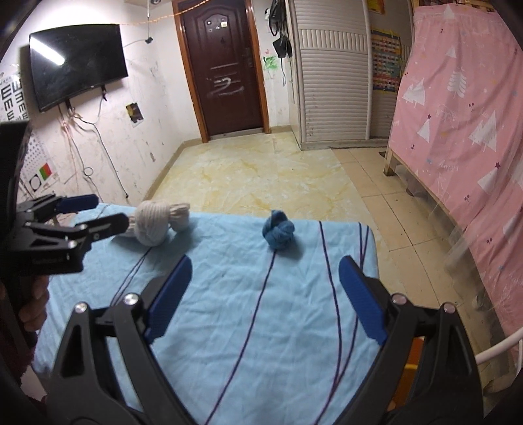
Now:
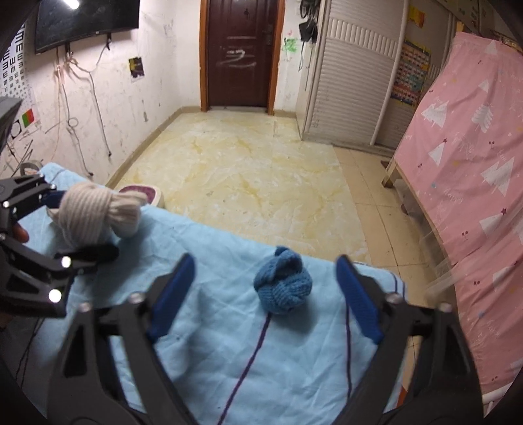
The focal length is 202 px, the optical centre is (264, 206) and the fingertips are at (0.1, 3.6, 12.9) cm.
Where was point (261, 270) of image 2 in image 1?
[264, 224]
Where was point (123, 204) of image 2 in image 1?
[179, 208]
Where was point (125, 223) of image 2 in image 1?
[182, 219]
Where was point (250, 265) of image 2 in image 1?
[260, 228]
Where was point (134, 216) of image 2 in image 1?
[187, 213]
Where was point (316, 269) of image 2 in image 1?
[300, 224]
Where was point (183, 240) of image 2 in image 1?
[218, 224]
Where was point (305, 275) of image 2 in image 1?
[289, 221]
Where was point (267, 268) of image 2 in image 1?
[267, 222]
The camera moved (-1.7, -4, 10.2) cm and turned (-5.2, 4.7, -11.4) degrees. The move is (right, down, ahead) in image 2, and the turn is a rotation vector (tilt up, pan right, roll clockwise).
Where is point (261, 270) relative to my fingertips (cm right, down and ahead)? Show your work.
Match in image 1: (264, 224)
Lens distortion: small
Corrected for the turn = (264, 224) rotated by (5.2, -4.7, 11.4) degrees = (246, 204)
Parallax in y = 204 - 270 = -66 px
Pixels from centre = 204 - 206 = -2 px
Depth = (focal length * move down - pixels from centre * move ahead) / parallax = (202 * (-4) - (-2) * 10.2) / (-66) = (-808 - (-20.4)) / (-66) = -787.6 / (-66) = 11.9 cm
Right of the camera: about -0.2 cm
Down from the camera: about 4.0 cm
From the fingertips = (right, down, depth) - fingertips = (-0.2, 4.0, 11.9) - (0.1, 3.6, 12.9) = (-0.3, 0.4, -1.0) cm
Between the fingers? yes
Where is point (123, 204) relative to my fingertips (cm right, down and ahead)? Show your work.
Match in image 1: (179, 208)
Lens distortion: too large to triangulate
Depth by eye: about 12.0 cm
Right of the camera: about -10.2 cm
Down from the camera: about -0.1 cm
From the fingertips = (right, down, depth) - fingertips = (-10.2, -0.1, 12.0) - (0.1, 3.6, 12.9) = (-10.3, -3.7, -0.9) cm
Between the fingers? no
